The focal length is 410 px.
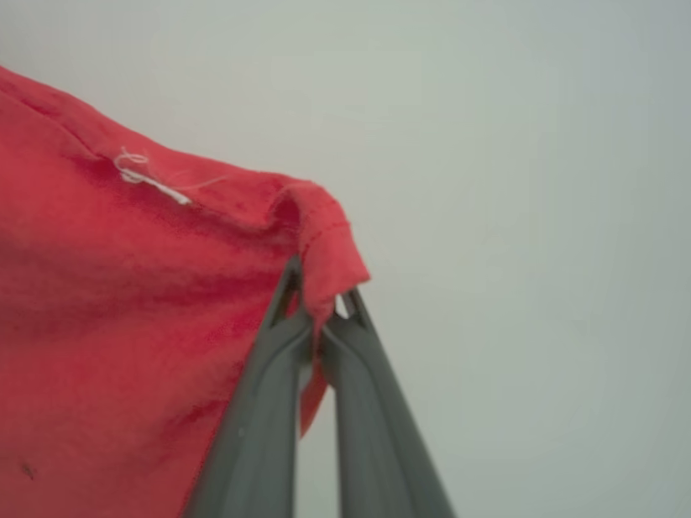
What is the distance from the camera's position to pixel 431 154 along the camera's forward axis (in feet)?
0.93

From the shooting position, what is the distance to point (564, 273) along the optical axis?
0.987 ft

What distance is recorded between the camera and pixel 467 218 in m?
0.29

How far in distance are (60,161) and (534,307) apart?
0.30 m

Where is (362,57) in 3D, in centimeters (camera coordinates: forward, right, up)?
(27.1, 1.1, 13.4)

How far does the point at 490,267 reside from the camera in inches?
11.84

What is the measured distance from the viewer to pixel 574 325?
0.31 meters

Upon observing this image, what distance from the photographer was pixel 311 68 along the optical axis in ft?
0.89

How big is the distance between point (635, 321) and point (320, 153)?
25.3cm

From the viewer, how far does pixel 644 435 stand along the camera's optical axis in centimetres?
32.1

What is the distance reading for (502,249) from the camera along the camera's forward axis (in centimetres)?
29.9

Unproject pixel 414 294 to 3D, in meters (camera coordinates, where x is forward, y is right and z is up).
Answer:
(0.307, 0.049, -0.025)

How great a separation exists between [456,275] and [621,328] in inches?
4.85

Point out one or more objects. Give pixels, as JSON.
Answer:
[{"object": "garment", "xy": [28, 279]}]

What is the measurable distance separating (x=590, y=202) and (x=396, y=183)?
131 mm
